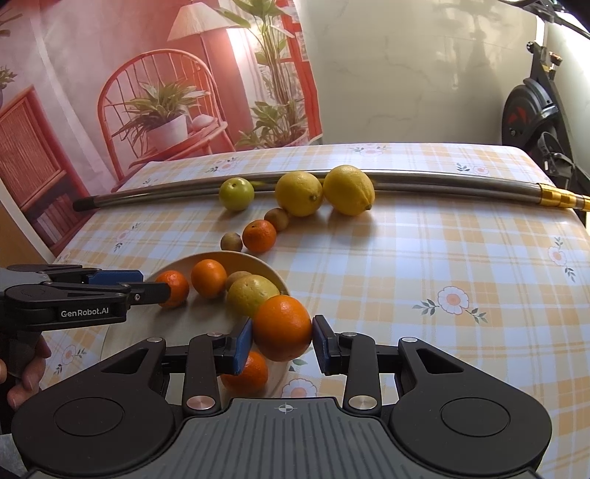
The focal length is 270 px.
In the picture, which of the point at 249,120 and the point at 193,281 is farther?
the point at 249,120

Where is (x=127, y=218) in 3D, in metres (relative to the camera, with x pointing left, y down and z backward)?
(0.295, -0.074, -0.461)

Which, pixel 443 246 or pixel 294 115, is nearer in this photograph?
pixel 443 246

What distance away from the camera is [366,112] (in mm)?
1216

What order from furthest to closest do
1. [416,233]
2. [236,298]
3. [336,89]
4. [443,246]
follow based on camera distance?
[336,89], [416,233], [443,246], [236,298]

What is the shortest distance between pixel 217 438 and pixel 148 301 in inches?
7.38

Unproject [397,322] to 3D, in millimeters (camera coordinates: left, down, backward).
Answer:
(-97, 55, -213)

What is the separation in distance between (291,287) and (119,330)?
18.8cm

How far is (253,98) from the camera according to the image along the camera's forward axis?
0.921 metres

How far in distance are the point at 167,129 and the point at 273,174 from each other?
59.2cm

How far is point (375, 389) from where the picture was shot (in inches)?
2.48

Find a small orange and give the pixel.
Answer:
[245, 372]

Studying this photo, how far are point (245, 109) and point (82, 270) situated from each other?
92.1 cm

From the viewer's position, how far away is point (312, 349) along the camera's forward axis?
216 mm

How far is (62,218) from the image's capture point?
616 mm

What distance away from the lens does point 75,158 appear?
584mm

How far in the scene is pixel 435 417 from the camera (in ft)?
0.155

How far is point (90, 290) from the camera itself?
0.512ft
